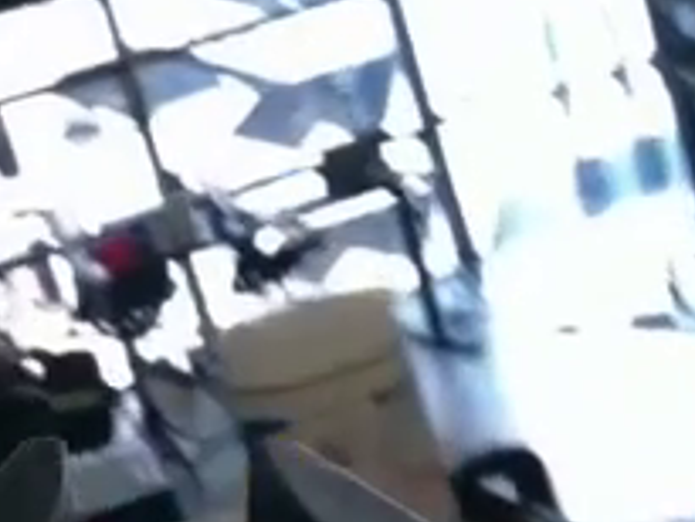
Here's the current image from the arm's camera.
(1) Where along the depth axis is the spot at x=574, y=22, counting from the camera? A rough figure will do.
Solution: 16 feet
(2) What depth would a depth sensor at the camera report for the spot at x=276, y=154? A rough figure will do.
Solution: 15 feet
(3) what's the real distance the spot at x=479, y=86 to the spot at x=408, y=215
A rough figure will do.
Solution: 2 feet
